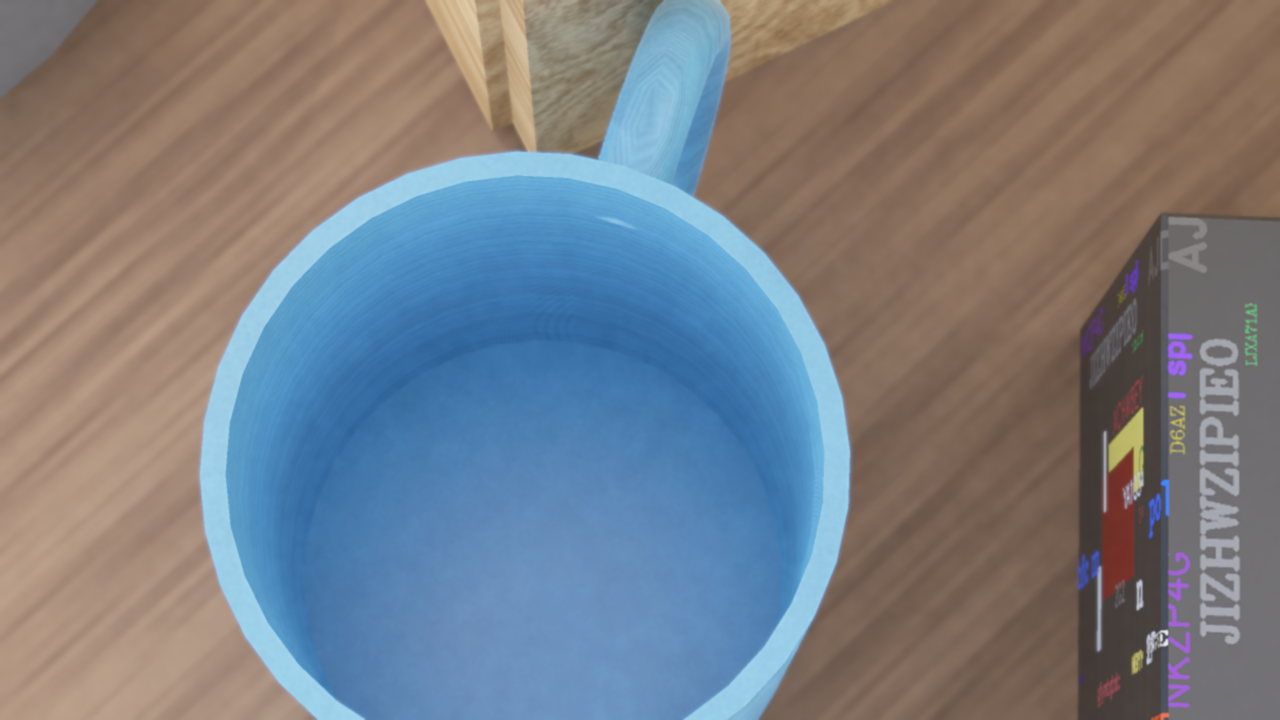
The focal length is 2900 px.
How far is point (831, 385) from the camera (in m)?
0.344
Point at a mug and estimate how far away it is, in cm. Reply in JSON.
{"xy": [533, 435], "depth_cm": 43.4}
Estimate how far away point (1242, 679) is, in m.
0.362
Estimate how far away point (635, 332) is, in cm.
41.9
